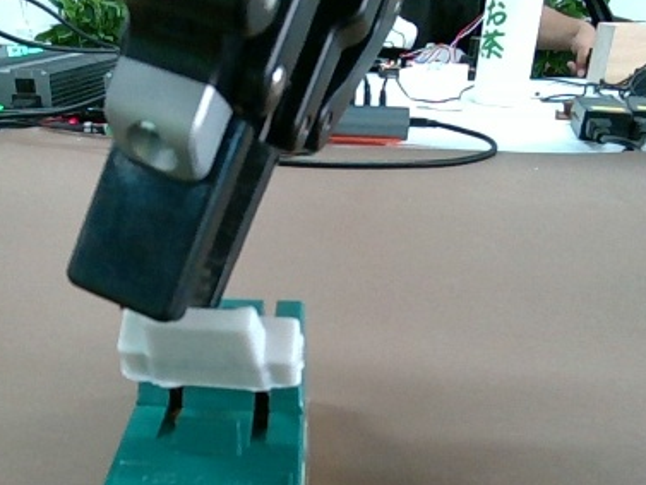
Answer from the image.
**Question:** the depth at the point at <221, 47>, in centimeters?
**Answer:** ~11.2cm.

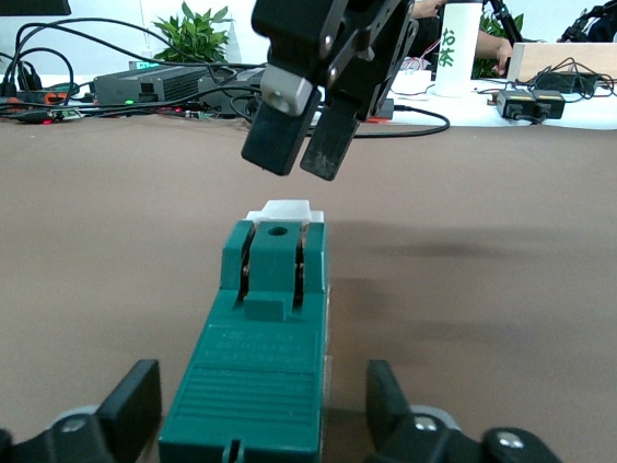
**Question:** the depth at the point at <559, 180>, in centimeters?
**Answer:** ~39.3cm.

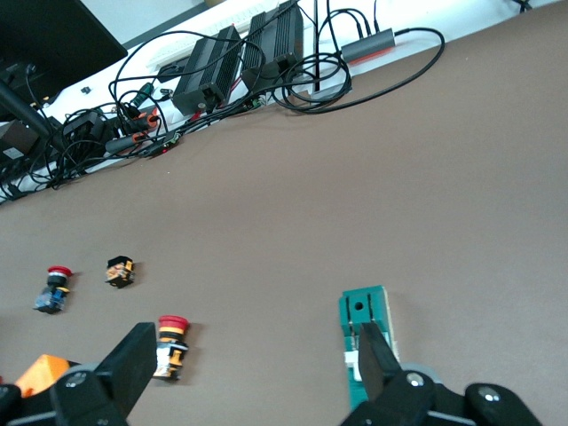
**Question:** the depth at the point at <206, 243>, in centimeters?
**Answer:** ~54.0cm.

